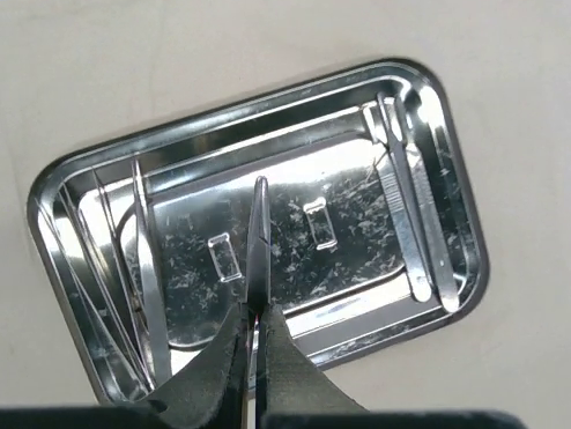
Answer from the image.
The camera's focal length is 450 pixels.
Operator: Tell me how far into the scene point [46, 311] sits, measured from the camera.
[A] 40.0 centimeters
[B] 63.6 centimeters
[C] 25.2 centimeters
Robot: C
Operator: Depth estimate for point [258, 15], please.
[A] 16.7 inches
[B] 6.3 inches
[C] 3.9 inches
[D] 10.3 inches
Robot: D
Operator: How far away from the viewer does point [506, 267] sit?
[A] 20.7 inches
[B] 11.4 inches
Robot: B
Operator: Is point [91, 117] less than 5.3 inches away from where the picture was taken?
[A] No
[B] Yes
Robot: A
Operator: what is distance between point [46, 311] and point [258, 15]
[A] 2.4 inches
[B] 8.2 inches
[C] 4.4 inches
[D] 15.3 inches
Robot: B
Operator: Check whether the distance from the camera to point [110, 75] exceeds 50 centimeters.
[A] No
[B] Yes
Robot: A
